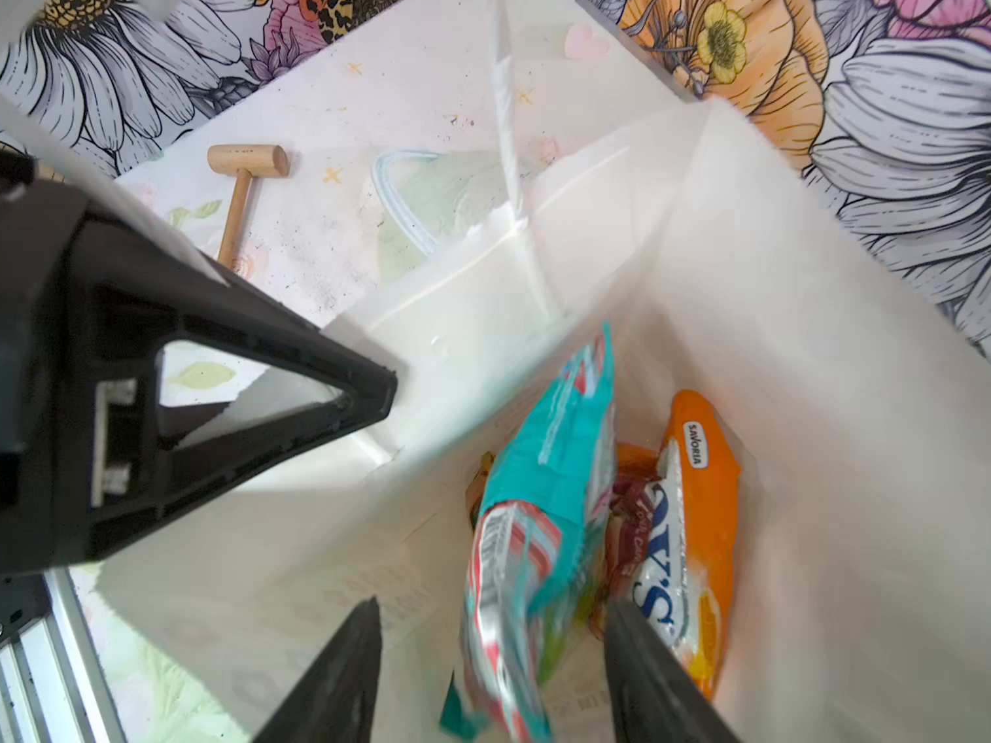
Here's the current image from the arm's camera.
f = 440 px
Looking from the camera, where would a wedge on the teal packet at (x=549, y=475) stop it from drifting sideways into the orange packet at (x=702, y=501), left or right?
A: right B: left
Answer: A
Would pushing the orange packet at (x=702, y=501) to the right, as seen from the camera, move it toward the teal packet at (x=549, y=475)?
A: yes B: no
Answer: B
